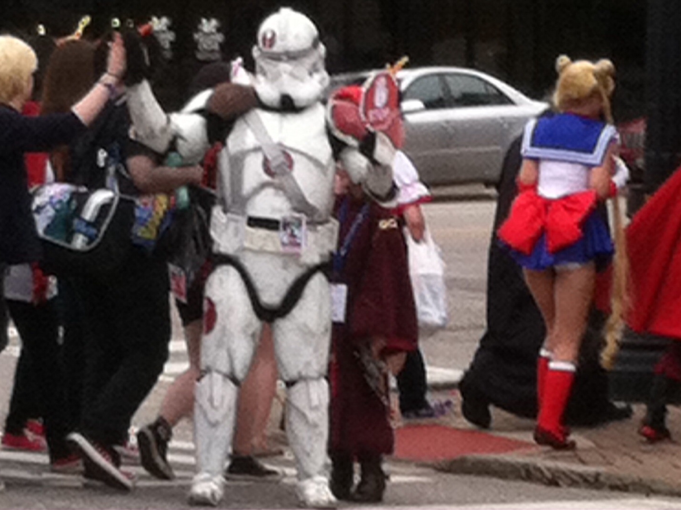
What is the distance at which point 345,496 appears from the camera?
10250 mm

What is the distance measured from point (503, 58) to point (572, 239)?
3033 cm

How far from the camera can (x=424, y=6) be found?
41059mm

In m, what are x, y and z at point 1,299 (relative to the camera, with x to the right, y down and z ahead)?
(-1.30, 0.17, 10.28)

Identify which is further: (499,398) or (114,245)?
(499,398)

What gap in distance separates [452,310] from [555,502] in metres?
7.59

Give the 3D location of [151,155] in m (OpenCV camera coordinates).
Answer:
(-0.70, -0.37, 9.95)

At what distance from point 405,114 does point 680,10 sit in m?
15.6

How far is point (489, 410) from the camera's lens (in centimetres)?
1251

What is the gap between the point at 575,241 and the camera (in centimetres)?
1135

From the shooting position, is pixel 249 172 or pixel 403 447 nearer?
pixel 249 172

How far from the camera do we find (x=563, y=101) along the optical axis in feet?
37.8

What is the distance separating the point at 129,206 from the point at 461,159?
1910 cm

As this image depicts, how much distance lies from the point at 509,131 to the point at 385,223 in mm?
19515

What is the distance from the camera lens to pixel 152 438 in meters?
10.6

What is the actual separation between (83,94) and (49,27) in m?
29.4

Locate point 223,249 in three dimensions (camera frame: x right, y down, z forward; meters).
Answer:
(-0.43, -0.02, 9.88)

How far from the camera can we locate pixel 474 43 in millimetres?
41431

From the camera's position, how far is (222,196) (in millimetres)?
9978

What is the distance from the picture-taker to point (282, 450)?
1181cm
